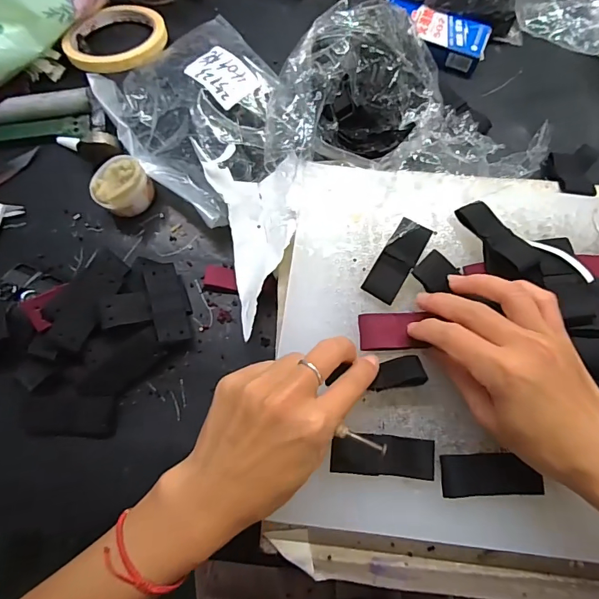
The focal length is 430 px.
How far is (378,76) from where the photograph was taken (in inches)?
13.40

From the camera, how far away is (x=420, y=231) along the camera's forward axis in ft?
1.05

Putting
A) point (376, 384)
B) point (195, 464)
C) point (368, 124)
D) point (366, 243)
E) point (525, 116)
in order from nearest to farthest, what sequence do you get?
point (195, 464) < point (376, 384) < point (366, 243) < point (368, 124) < point (525, 116)

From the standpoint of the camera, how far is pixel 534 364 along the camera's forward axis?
0.750ft

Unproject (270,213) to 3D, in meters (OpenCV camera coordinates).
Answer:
(-0.025, -0.075, 0.374)

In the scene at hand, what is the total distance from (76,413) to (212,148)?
0.754 feet

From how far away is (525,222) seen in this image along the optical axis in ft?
1.06

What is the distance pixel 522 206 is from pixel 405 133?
112 mm

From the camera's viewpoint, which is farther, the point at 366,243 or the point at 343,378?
the point at 366,243

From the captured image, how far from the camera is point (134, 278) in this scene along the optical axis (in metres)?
0.36

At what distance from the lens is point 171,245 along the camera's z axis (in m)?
0.38

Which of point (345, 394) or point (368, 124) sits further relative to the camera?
point (368, 124)

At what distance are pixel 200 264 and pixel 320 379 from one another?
0.18 m

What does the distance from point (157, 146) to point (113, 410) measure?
0.22 m

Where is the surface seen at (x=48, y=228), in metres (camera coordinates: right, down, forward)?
(-0.217, -0.062, 0.382)

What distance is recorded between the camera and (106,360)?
1.126 ft

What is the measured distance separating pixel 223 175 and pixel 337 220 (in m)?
0.10

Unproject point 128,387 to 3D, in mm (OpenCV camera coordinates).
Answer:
(-133, 68, 342)

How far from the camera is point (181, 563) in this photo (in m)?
0.23

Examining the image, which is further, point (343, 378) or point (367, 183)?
point (367, 183)

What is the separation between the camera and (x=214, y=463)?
0.778ft

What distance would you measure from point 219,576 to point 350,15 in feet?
1.70

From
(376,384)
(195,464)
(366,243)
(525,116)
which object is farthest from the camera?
(525,116)
